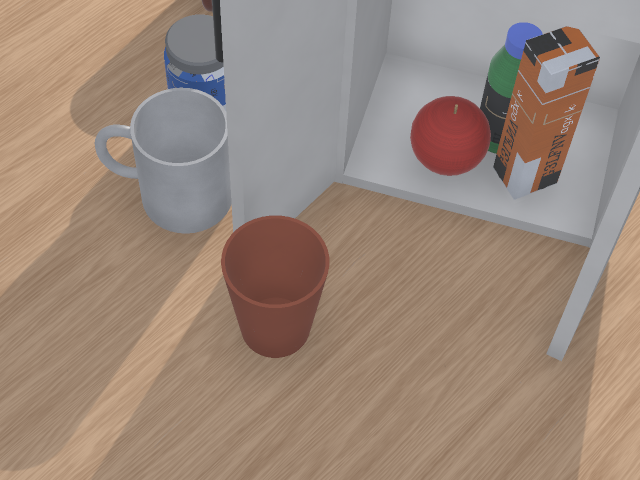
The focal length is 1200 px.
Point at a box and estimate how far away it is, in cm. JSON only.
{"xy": [544, 110], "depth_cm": 96.9}
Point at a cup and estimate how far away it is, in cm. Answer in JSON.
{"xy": [275, 277], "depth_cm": 100.3}
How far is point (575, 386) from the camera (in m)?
0.99
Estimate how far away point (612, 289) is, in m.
1.04
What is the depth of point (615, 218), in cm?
82.4
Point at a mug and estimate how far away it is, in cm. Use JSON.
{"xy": [177, 139], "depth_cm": 107.4}
